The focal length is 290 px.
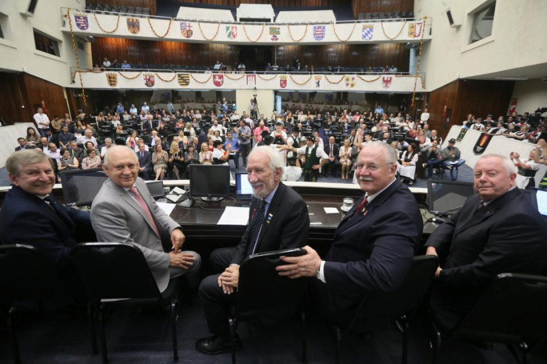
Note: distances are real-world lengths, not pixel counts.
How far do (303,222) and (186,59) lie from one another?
21323 millimetres

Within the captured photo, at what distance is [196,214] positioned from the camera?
107 inches

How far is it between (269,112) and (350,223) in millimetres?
16167

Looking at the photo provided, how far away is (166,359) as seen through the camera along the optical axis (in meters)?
2.01

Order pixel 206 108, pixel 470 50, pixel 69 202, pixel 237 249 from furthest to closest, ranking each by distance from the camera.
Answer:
pixel 206 108
pixel 470 50
pixel 69 202
pixel 237 249

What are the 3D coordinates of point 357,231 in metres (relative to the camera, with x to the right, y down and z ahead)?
(0.47, 0.27, 1.60)

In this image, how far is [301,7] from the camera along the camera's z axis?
21.1 meters

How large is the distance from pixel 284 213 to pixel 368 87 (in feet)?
52.0

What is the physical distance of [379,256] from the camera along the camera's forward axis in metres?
1.39

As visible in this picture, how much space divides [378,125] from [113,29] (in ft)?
45.1

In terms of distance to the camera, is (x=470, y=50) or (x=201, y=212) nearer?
(x=201, y=212)

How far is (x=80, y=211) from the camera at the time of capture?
2.29 meters

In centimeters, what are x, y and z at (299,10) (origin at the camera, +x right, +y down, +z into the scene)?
(186, -1231, 2059)

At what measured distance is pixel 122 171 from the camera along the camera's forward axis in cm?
193

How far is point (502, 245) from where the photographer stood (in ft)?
5.11

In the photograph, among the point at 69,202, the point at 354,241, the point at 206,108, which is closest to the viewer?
the point at 354,241

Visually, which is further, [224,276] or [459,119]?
[459,119]

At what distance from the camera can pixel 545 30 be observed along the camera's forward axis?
741cm

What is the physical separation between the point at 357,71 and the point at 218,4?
11386 millimetres

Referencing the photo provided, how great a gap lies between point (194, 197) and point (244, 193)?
0.52 metres

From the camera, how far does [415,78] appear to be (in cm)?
1529

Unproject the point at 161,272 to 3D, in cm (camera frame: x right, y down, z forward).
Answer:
(-76, 62, 196)

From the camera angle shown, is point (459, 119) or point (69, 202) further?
point (459, 119)
